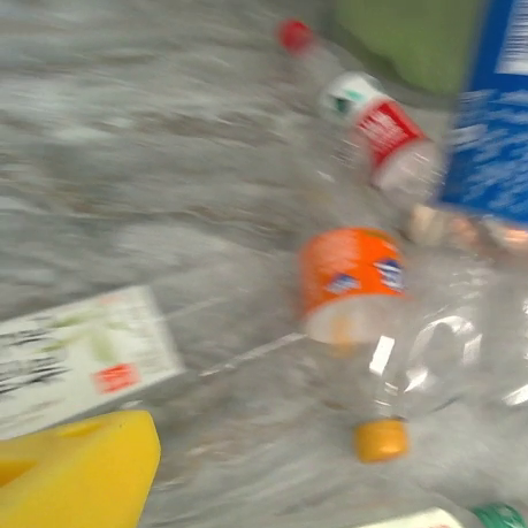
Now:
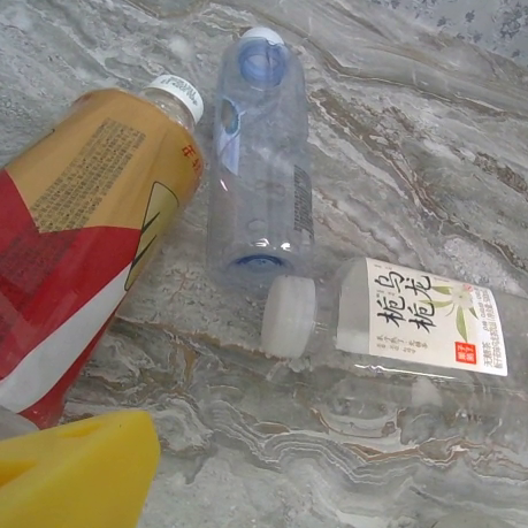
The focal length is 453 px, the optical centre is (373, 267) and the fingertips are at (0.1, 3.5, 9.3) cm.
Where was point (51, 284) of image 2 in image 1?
out of view
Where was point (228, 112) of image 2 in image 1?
out of view
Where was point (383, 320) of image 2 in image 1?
out of view
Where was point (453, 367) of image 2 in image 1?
[101, 403]
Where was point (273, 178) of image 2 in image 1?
out of view
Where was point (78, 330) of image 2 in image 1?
out of view
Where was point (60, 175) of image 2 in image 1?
out of view
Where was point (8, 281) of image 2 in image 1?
out of view
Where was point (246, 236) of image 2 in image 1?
out of view
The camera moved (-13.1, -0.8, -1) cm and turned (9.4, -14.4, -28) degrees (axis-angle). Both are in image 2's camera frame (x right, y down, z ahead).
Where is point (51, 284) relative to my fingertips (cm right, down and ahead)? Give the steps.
Match in image 1: out of view, so can't triangulate
Depth by eye ~ 15.0 cm
Right of the camera = (x - centre x) * depth / focal length = (51 - 373) * 15.0 / 453 = -10.7 cm
Down from the camera = (y - centre y) * depth / focal length = (284 - 267) * 15.0 / 453 = 0.6 cm
Offset = (right, down, depth) - fingertips = (-10.7, 0.6, 15.0) - (0.1, 3.5, 9.3) = (-10.8, -2.9, 5.7) cm
Between the fingers? no
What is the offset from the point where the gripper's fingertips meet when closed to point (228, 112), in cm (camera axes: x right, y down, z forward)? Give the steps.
Match in image 1: out of view, so can't triangulate
Depth by eye ~ 25.9 cm
Right of the camera ~ -8.4 cm
Down from the camera ~ -9.0 cm
Offset = (right, down, depth) - fingertips = (-8.4, -9.0, 25.9) - (0.1, 3.5, 9.3) = (-8.5, -12.5, 16.6) cm
Between the fingers? no
